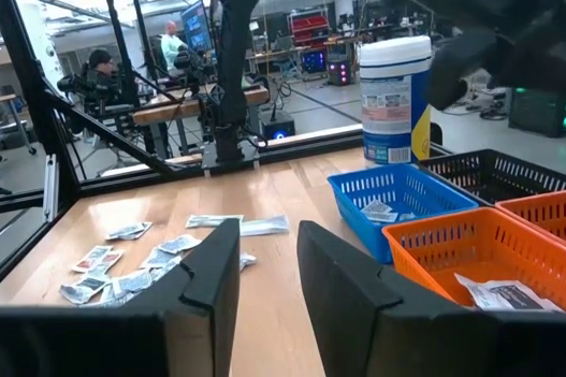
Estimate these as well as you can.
Tell me the gap between the fingertips and the blue bin @ <393, 184>. (in cm) No need to be exact. Spell it out. Forty-five centimetres
Give the straight-line distance between the orange bin @ <475, 243> and the tool tip. (in cm) No need to be exact. Spell it out. Thirty-five centimetres
